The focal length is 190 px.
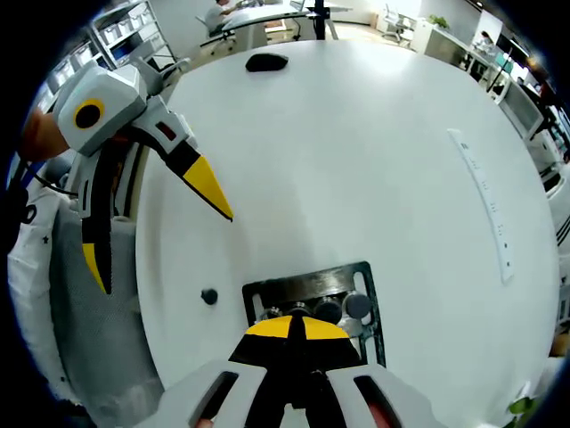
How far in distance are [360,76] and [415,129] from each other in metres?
0.171

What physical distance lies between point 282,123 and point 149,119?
19.4cm

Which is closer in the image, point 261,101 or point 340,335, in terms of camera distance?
point 340,335

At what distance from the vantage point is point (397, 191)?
208mm

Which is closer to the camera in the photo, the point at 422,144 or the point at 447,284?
the point at 447,284

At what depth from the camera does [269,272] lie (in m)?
0.195

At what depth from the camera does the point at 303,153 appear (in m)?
0.231

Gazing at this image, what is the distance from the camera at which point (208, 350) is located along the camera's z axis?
0.571 feet

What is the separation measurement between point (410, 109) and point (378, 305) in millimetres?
334

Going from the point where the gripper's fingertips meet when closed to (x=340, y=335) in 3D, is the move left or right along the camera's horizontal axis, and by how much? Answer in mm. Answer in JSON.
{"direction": "right", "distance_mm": 19}

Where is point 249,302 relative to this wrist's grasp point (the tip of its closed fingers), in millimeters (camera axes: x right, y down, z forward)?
(-50, 17, 59)

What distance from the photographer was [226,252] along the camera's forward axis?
20.4cm

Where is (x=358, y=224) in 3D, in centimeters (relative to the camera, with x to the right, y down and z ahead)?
(7.2, -0.4, 20.2)

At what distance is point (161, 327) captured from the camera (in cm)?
18.3

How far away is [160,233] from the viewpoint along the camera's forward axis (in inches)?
8.62

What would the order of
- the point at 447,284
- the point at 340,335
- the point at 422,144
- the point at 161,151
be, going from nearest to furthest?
the point at 340,335 → the point at 161,151 → the point at 447,284 → the point at 422,144

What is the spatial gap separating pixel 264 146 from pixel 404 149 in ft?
0.666

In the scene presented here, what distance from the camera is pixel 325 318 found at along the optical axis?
11.9 centimetres

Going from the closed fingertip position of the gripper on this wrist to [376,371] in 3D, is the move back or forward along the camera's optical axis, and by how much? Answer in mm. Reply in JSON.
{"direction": "back", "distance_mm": 76}

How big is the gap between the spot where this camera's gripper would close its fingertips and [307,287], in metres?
0.026

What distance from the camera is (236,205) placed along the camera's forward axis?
0.219 meters

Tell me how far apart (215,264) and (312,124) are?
0.229 metres

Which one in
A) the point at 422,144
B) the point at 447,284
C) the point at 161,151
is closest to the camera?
the point at 161,151

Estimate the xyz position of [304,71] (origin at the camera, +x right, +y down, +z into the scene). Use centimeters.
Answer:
(2.1, -32.1, 29.1)

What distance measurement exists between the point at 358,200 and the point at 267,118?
185 mm

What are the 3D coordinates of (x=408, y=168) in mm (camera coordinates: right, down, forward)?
(157, -82, 216)

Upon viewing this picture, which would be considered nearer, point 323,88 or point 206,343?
point 206,343
